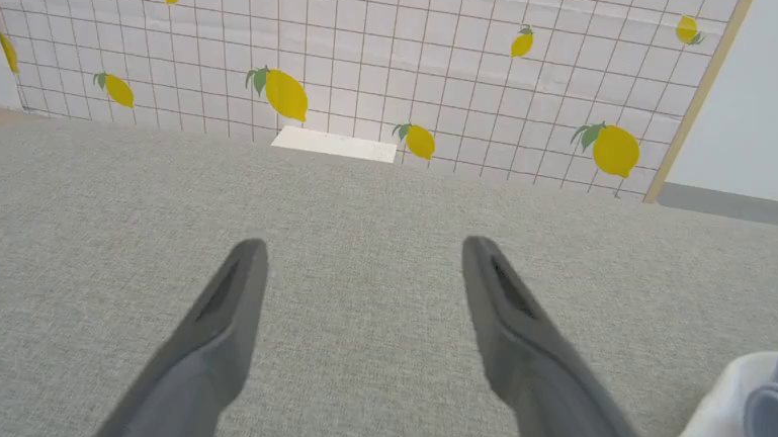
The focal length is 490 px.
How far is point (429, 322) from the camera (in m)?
0.246
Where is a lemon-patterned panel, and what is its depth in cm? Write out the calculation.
Position in the image: (356, 3)
Edge pixels: (7, 36), (724, 36)
Size in pixels = 724 - 7 = 717 px
Physical size ~ 125.7 cm
Distance from the camera = focal length * physical size / size in pixels = 490 * 125.7 / 717 = 85.9 cm
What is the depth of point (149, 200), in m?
0.320
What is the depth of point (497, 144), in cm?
89.1
